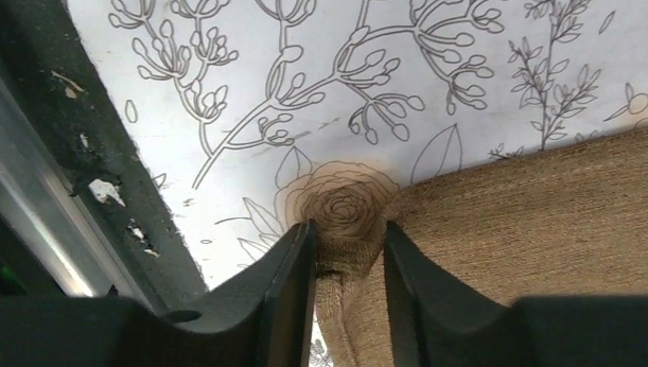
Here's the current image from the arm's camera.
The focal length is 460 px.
Estimate the distance between the camera and the napkin at <623, 216>. Answer: Approximately 14.0cm
Find the distance between the point at <540, 50> and the camera. Answer: Approximately 11.3cm
how far apart the point at <423, 142> and the napkin at <623, 216> Answer: Approximately 7.1cm
Estimate depth: the point at <345, 125>. Answer: Approximately 12.8cm
Need depth of the point at <6, 229> from the camera. Answer: Approximately 15.3cm
i need the depth for the point at <422, 208> Answer: Approximately 14.1cm
Let me know the depth of the point at <423, 142>. Answer: Approximately 13.1cm
how far away is the point at <280, 59> from the camera in this shot Answer: Approximately 11.8cm
